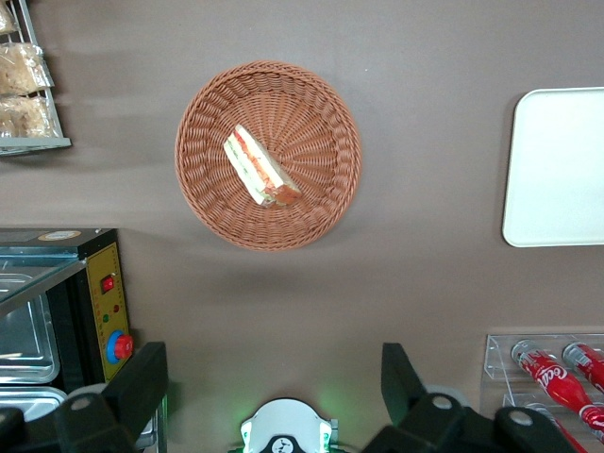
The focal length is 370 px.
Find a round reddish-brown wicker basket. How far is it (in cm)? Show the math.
Position in the image: (321, 212)
Endpoints: (201, 89), (335, 223)
Size in pixels = √((335 − 201)² + (223 − 89)²) = 190 px
Real size ≈ 29.1 cm
Distance = focal length × real size ÷ size in pixels = 370 × 29.1 ÷ 190 = 56.7 cm
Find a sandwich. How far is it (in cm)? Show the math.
Position in the image: (260, 169)
Endpoints: (243, 182), (271, 158)
Size in pixels = √((271 − 243)² + (182 − 158)²) = 37 px
Real size ≈ 5.5 cm
Distance = focal length × real size ÷ size in pixels = 370 × 5.5 ÷ 37 = 55.0 cm
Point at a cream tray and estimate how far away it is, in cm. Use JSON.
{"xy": [557, 171], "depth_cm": 61.9}
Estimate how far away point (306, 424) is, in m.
0.698
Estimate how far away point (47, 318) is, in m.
0.581
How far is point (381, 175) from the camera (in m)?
0.629
